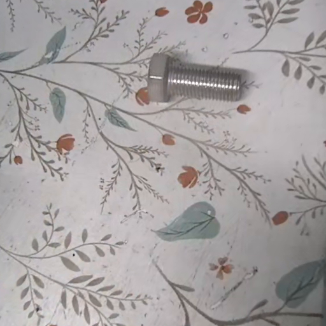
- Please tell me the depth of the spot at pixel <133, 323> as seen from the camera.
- 20.9 cm
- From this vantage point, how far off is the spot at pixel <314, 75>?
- 24.0 cm
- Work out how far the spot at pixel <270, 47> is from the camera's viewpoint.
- 25.3 cm
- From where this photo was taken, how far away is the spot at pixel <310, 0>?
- 25.9 cm
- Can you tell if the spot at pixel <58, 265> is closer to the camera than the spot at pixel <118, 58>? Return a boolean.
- True
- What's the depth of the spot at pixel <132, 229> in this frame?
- 22.8 cm
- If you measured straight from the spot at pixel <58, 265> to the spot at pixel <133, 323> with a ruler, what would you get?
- 5.2 cm
